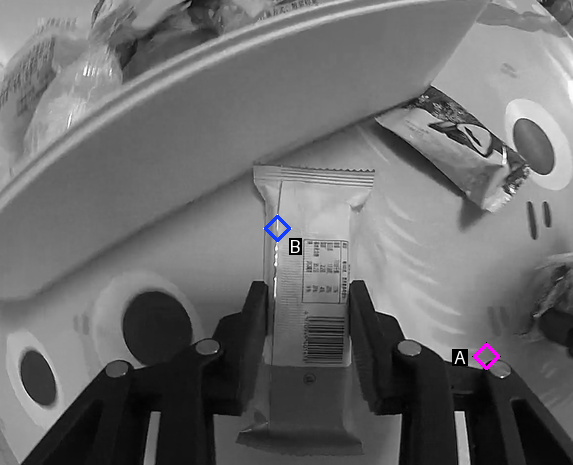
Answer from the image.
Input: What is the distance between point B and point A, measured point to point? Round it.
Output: 12 centimeters
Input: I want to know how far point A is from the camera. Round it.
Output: 12 centimeters
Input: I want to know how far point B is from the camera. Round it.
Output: 12 centimeters
